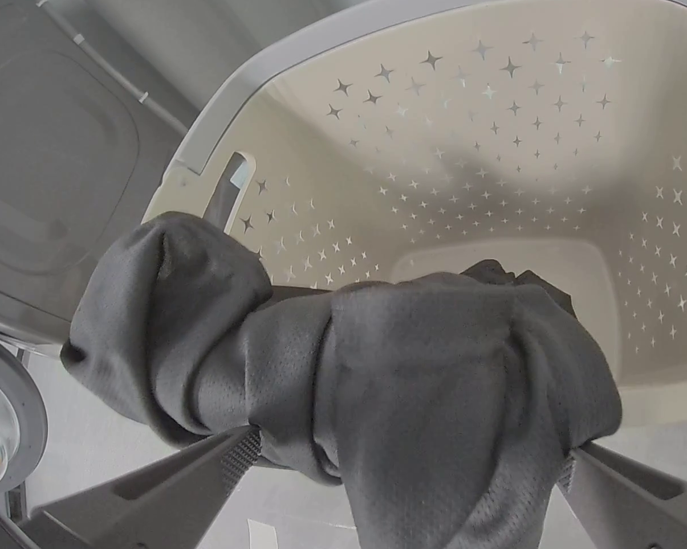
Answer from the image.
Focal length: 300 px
the spot at (574, 78) range from camera (millimetres): 164
farther from camera (the spot at (271, 142) vs the spot at (280, 484)): spot at (280, 484)
camera range to the spot at (570, 277) (millimetres): 335
the spot at (619, 439) camera depth (millimetres): 227
distance from camera to the spot at (548, 54) (millimetres): 157
the spot at (548, 54)–the spot at (408, 32) distance (millimetres): 109
camera depth of the spot at (408, 32) (millimetres): 181
